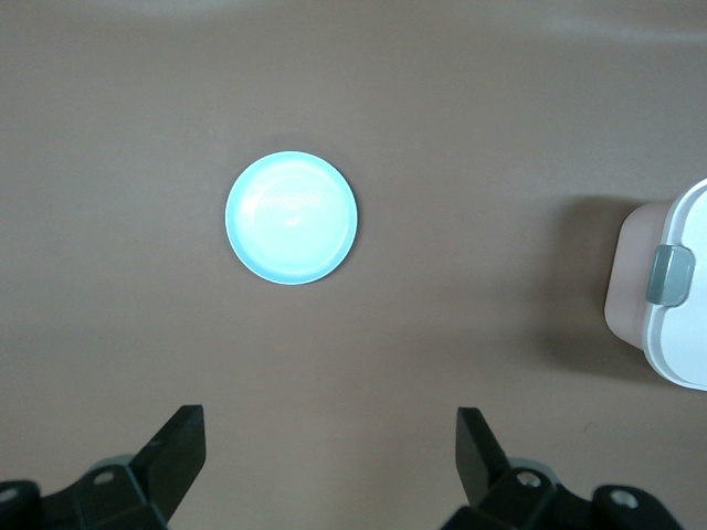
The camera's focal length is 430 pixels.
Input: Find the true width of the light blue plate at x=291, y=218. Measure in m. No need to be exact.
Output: roughly 0.19 metres
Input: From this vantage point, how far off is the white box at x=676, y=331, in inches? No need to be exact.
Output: roughly 18 inches
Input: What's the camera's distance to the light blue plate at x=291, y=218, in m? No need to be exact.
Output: roughly 0.61 metres
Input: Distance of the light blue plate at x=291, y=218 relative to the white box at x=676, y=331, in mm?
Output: roughly 487 millimetres
